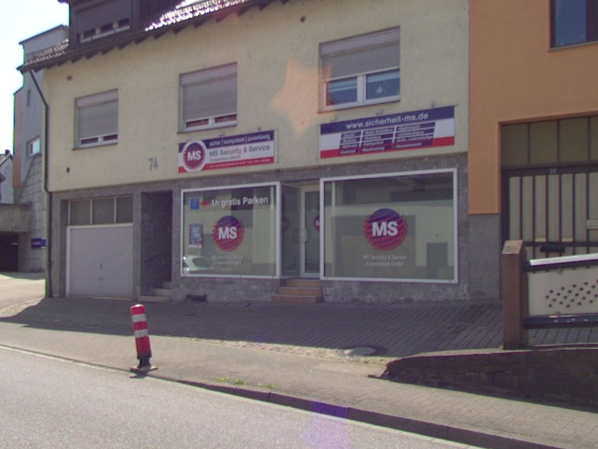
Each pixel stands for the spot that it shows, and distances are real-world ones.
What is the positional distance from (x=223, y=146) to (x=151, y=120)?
2.54 m

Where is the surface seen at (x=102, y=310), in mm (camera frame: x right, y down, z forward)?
(-5371, 2278, 16229)

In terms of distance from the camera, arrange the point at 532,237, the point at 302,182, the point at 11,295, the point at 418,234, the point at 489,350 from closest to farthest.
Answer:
1. the point at 489,350
2. the point at 532,237
3. the point at 418,234
4. the point at 302,182
5. the point at 11,295

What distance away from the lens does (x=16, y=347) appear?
10.9 meters

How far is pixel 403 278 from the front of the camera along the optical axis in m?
12.6

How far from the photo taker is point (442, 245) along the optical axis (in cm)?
1226

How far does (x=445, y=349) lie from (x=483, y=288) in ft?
9.97

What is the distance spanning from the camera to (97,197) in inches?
675

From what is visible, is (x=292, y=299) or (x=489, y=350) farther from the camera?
(x=292, y=299)

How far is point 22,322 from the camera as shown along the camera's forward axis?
47.2 ft

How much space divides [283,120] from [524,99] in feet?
16.6

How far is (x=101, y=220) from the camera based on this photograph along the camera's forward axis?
57.5ft

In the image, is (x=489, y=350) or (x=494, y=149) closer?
(x=489, y=350)

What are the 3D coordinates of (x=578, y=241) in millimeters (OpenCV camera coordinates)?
(4894, 295, 11238)

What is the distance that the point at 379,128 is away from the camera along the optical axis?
12.8 metres

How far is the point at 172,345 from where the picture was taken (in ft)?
35.0

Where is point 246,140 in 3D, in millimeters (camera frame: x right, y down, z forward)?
(-1252, -1932, 14458)

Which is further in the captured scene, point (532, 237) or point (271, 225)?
point (271, 225)

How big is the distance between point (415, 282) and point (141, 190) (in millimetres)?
7825

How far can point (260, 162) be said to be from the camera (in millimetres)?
14218

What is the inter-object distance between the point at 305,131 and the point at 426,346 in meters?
6.10

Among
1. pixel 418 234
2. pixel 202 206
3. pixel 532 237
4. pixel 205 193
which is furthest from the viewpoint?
pixel 202 206

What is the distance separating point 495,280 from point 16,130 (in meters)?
38.0
